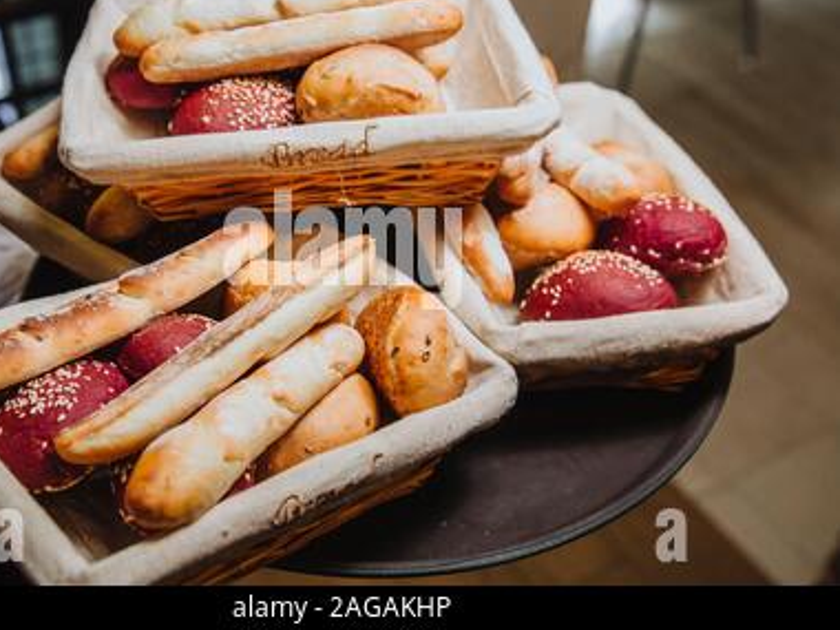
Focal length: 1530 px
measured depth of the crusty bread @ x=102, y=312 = 28.3 inches
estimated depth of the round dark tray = 29.7 inches
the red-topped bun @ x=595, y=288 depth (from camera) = 29.9 inches
